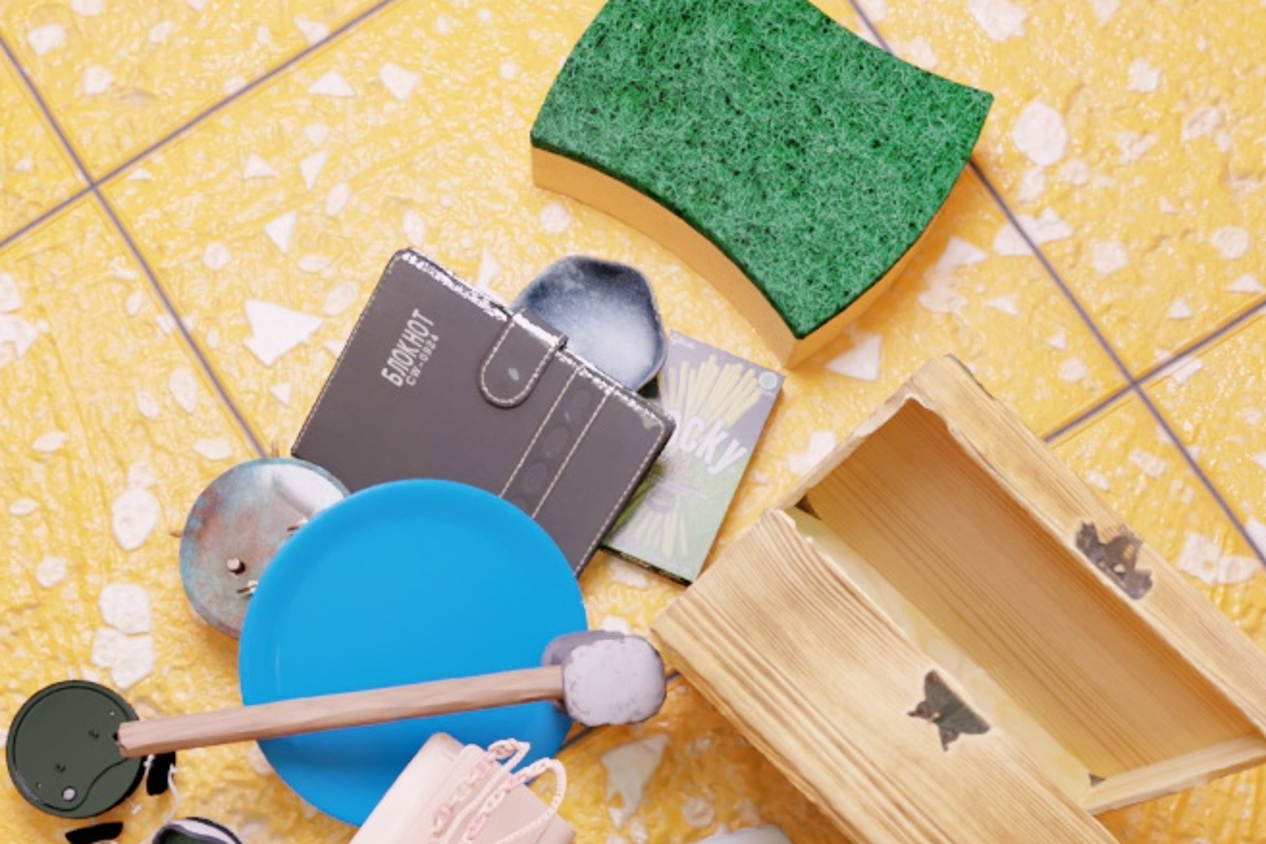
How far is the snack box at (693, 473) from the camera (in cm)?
114.4
